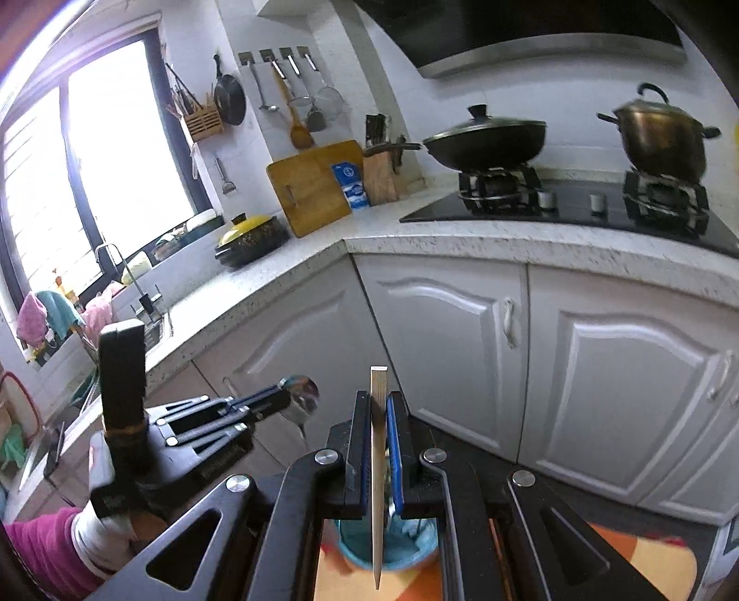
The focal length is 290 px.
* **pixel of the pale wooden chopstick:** <379, 467>
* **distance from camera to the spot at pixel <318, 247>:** 683 mm
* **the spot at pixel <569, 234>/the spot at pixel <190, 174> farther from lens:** the spot at pixel <190, 174>
